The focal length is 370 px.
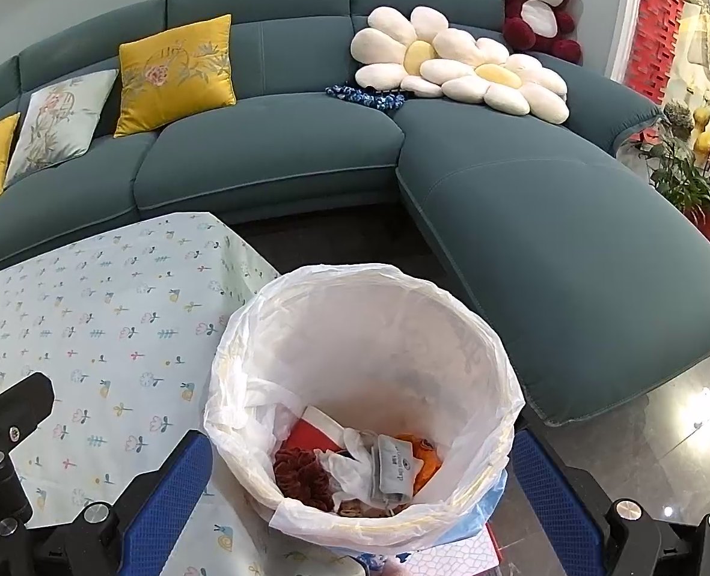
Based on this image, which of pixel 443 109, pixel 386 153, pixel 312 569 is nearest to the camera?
pixel 312 569

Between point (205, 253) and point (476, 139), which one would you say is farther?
point (476, 139)

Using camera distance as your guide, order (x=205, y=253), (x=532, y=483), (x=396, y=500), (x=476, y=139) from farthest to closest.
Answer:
1. (x=476, y=139)
2. (x=205, y=253)
3. (x=396, y=500)
4. (x=532, y=483)

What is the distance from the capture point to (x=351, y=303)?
1.265 feet

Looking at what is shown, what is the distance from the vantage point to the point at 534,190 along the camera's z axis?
64.3cm

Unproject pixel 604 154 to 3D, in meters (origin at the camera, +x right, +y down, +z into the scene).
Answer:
(0.736, -0.425, 0.886)

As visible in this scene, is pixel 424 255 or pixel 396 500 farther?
pixel 424 255

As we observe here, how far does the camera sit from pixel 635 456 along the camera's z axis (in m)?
0.660

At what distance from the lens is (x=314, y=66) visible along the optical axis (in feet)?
3.885

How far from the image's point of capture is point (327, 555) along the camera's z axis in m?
0.259

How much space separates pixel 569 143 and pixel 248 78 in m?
1.053

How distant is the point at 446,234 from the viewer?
0.687 meters

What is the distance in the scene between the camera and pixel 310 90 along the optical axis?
1.198 metres

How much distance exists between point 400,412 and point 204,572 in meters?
0.327

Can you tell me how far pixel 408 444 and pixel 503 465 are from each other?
0.173m

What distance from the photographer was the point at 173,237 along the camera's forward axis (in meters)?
0.477

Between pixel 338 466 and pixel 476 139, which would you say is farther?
pixel 476 139

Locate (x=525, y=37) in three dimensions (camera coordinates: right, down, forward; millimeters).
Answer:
(722, -1124, 1234)

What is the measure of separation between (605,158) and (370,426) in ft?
3.224

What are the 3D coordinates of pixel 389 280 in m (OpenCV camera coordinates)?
(0.035, -0.008, 0.373)

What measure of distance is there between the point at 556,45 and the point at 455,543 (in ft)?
6.117

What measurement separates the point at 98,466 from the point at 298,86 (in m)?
1.285

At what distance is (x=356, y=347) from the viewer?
1.398 ft
